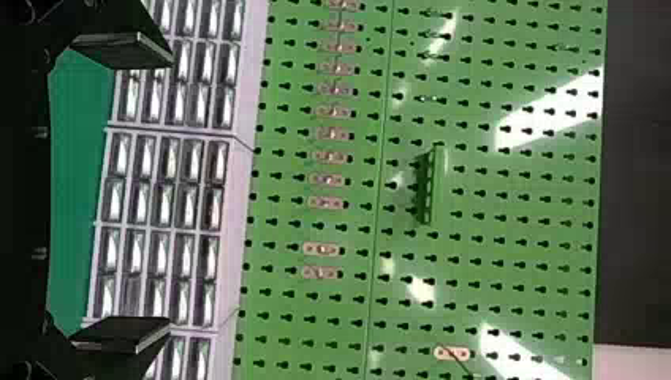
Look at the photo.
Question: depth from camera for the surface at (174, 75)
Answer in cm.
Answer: 59.1

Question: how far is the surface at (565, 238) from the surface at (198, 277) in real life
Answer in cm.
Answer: 76.2

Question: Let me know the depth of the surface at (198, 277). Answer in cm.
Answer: 57.2

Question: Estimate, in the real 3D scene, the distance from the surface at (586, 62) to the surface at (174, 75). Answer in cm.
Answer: 87.9

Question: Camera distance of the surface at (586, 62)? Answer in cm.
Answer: 77.5

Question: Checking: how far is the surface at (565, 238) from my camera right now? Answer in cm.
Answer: 75.1

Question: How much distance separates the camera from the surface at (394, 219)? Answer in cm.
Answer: 74.3

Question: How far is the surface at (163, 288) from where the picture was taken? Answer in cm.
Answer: 56.9

